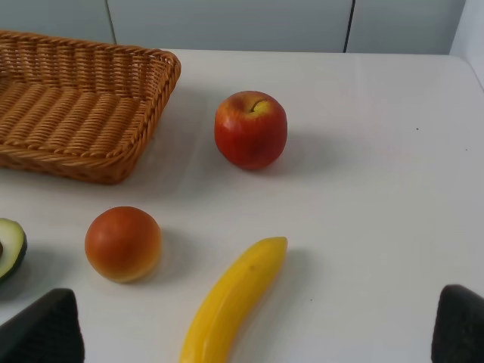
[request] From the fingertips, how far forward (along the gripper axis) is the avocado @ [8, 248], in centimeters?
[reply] 25.9 cm
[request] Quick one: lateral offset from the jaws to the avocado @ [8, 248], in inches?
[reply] left by 7.8 in
